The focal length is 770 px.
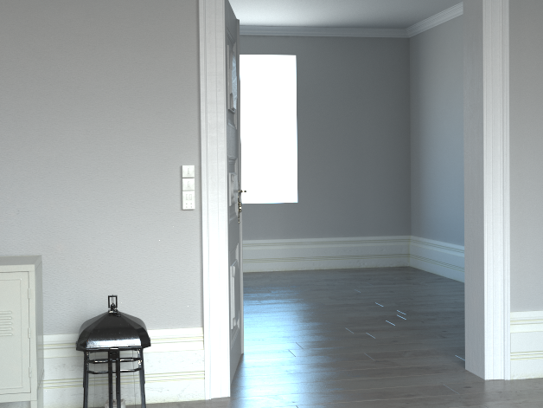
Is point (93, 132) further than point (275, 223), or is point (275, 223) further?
point (275, 223)

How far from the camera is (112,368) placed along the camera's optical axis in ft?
10.7

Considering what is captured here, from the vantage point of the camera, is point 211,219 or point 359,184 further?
point 359,184

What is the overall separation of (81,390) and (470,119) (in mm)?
2493

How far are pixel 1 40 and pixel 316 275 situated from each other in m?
5.24

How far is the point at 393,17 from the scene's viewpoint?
820cm

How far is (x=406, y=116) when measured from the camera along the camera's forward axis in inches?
354

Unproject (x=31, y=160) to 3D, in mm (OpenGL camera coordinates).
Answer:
(-1151, 207, -3628)

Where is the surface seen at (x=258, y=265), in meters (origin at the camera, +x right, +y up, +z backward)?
(-0.14, -0.69, -8.64)

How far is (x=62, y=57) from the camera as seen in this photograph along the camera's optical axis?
364 cm

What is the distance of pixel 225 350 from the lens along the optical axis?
3.86 m

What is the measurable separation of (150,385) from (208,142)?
4.03ft

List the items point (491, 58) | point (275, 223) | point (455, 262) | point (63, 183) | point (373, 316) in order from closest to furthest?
point (63, 183) → point (491, 58) → point (373, 316) → point (455, 262) → point (275, 223)

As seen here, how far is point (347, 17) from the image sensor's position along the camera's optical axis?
814cm

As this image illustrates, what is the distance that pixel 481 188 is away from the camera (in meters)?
4.16

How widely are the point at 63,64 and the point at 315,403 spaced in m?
2.04

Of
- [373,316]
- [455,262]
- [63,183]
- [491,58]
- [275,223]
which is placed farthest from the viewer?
[275,223]

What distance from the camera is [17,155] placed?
361cm

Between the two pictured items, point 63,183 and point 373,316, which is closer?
point 63,183

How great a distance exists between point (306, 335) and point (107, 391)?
2.25 metres

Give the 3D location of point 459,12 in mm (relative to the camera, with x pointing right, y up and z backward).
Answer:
(1863, 1897, -7669)

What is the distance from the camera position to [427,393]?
3.92 metres

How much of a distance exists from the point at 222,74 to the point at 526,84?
1652 mm
